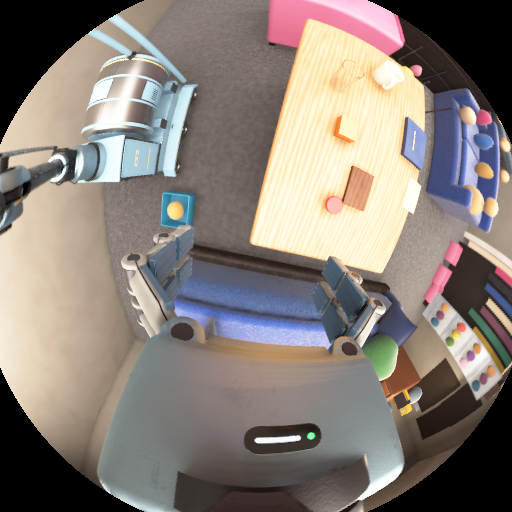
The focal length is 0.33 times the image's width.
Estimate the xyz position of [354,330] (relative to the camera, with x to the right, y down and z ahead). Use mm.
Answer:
(46, 35, 64)

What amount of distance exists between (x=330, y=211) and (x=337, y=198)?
0.149ft

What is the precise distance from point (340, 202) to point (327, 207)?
0.046m

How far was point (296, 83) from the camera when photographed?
0.997 ft

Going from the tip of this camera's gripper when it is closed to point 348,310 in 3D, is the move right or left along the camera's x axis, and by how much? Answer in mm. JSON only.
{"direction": "right", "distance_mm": 61}

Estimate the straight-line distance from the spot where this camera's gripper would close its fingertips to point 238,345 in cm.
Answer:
10.0

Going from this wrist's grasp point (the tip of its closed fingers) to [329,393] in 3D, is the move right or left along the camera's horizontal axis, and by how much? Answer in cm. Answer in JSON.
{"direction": "right", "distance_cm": 1.9}

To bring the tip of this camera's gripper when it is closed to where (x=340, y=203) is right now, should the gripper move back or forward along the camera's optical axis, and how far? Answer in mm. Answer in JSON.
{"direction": "forward", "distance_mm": 293}

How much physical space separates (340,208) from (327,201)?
0.048 meters

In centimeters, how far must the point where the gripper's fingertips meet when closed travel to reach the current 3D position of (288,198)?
38.6

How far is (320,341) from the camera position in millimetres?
930

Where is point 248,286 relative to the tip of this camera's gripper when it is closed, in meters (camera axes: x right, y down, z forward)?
(-0.046, 0.169, 0.817)

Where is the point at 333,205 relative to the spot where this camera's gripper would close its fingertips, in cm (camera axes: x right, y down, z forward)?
(22.7, -15.7, 29.7)

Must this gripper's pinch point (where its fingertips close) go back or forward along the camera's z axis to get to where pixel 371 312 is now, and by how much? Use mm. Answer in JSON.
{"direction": "back", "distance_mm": 71}

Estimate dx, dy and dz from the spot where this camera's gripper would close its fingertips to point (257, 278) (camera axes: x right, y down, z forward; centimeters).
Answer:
(0.7, 13.4, 90.9)

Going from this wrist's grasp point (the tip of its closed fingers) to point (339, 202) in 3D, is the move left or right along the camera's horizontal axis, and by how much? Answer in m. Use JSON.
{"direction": "right", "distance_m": 0.246}

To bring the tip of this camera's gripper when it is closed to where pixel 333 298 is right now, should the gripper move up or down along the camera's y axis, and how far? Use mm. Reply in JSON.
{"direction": "down", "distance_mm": 29}

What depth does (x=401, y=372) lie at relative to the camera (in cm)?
123.2

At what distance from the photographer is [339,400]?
0.032m

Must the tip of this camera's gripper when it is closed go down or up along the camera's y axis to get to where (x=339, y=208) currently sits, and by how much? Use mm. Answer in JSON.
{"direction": "up", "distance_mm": 151}
